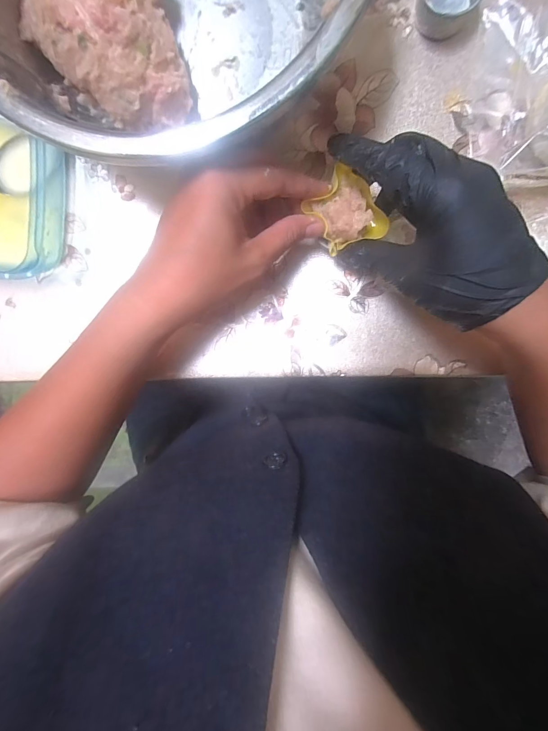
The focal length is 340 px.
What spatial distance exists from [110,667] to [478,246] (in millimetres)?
252

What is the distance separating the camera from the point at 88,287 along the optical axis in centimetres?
29.7

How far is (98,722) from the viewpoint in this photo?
0.114 metres

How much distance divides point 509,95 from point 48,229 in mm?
355

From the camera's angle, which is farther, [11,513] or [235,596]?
[11,513]

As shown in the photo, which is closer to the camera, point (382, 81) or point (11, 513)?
point (11, 513)

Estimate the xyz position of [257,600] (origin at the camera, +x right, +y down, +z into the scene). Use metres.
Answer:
(-0.007, 0.099, 0.141)

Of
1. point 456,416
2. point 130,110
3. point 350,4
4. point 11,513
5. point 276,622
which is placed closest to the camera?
point 276,622

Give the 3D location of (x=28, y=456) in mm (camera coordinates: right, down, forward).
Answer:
(-169, 62, 231)

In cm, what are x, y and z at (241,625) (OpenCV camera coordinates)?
(-1.3, 10.5, 13.5)

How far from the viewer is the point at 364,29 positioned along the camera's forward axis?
25.1cm

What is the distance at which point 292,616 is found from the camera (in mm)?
149

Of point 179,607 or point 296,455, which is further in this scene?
point 296,455

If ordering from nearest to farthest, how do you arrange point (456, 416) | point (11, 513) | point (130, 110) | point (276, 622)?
1. point (276, 622)
2. point (11, 513)
3. point (130, 110)
4. point (456, 416)

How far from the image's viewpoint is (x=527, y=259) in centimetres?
18.1

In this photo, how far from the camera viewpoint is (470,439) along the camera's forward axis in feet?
3.344

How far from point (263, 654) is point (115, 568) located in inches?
3.03

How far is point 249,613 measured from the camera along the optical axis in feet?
0.453

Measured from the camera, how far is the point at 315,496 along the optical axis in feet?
0.614

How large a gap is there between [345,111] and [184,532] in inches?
12.30

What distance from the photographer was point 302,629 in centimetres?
14.6

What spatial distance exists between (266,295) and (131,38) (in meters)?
0.188

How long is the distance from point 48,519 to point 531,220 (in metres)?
0.419
